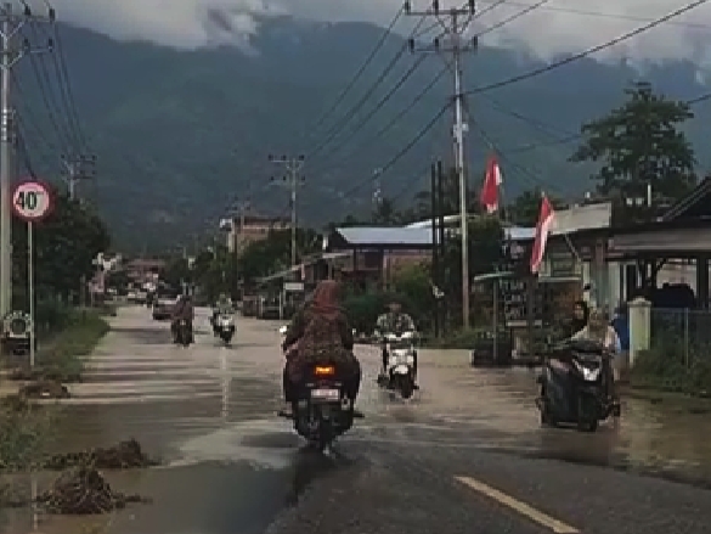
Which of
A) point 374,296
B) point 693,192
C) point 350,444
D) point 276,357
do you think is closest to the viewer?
point 350,444

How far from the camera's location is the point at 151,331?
62.0m

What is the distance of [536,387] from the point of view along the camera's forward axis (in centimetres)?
2606

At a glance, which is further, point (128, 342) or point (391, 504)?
point (128, 342)

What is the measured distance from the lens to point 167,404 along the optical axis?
2122cm

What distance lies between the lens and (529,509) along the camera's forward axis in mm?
10625

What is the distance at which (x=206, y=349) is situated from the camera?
1654 inches

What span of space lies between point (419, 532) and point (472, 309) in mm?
45435

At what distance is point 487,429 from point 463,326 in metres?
32.1

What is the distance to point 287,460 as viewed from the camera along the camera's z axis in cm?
1423

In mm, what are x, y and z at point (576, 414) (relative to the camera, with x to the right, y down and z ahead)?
(2617, 1740, 17434)

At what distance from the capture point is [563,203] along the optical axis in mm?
77292

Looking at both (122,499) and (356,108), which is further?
(356,108)

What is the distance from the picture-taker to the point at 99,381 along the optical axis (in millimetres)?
26632

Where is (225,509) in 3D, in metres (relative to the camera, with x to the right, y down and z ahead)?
(-0.97, 1.81, 11.07)

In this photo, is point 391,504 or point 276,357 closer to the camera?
point 391,504

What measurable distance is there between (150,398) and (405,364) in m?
3.92

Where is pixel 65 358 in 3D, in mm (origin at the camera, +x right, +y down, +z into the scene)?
(-6515, 2045, 33297)

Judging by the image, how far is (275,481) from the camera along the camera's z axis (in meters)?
12.7

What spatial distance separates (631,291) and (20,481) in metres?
33.2

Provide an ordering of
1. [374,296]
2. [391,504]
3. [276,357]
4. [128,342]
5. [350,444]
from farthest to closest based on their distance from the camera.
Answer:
[374,296] → [128,342] → [276,357] → [350,444] → [391,504]

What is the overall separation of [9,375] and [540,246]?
11717 millimetres

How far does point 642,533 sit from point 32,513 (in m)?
4.39
